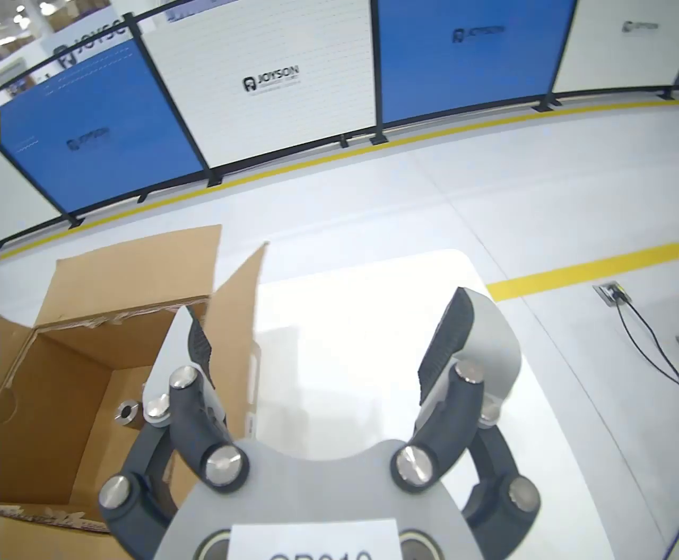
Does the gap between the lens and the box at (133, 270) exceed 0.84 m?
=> no
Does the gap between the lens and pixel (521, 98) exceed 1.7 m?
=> yes
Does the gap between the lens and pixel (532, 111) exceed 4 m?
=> no
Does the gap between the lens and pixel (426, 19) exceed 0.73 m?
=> yes
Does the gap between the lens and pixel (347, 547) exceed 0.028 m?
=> yes
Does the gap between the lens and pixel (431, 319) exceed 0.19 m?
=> yes
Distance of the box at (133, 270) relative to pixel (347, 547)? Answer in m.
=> 0.42
